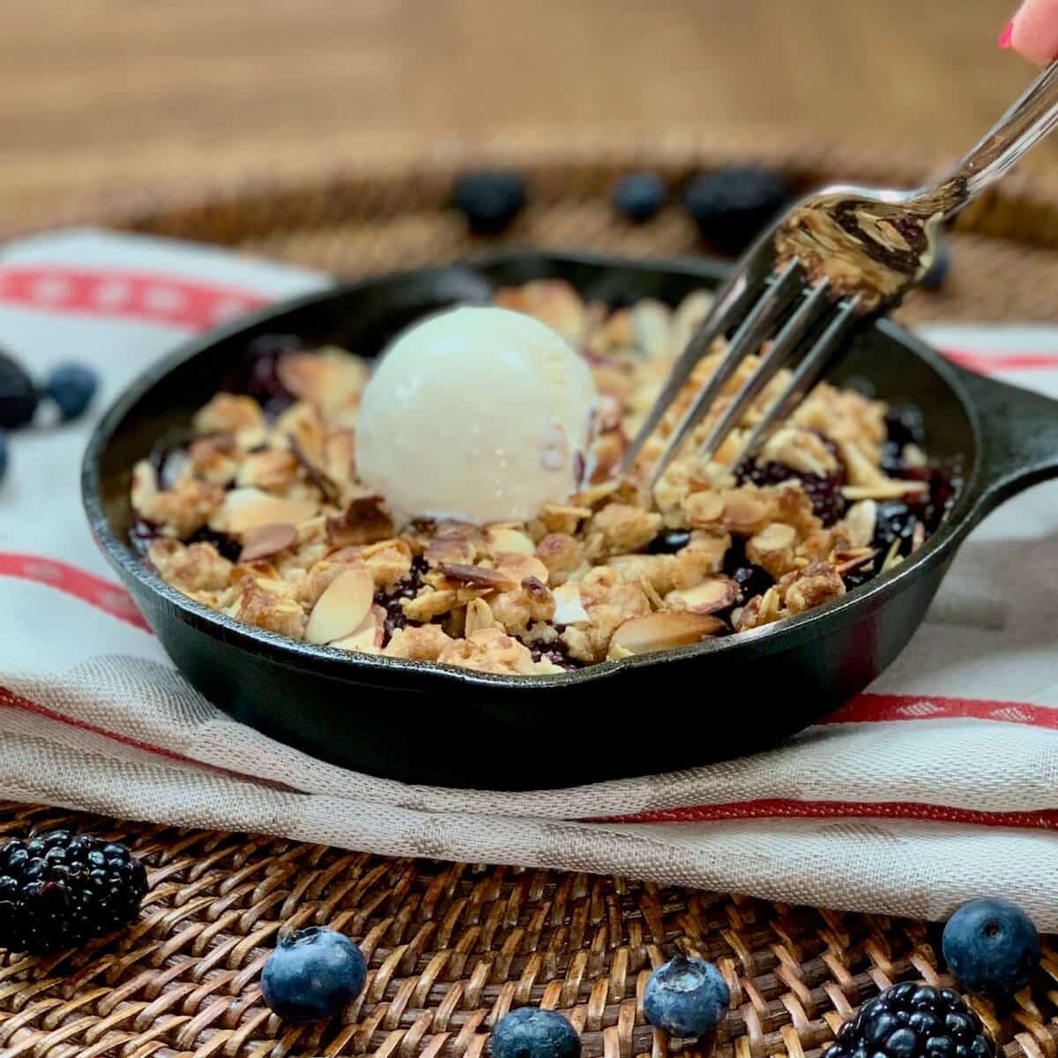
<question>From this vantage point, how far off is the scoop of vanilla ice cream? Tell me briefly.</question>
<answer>About 439 millimetres from the camera.</answer>
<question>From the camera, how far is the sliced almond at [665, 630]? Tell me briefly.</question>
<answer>Approximately 404 millimetres.</answer>
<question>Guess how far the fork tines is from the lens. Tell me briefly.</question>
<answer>Close to 451 millimetres.</answer>
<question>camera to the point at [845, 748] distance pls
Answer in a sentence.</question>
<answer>That's 406 millimetres.</answer>
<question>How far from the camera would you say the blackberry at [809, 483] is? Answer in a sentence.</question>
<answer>I'd estimate 444 millimetres.</answer>
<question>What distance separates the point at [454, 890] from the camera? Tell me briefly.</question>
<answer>Around 408 millimetres.</answer>
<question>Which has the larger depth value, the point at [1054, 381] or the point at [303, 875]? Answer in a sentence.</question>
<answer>I'd go with the point at [1054, 381].</answer>
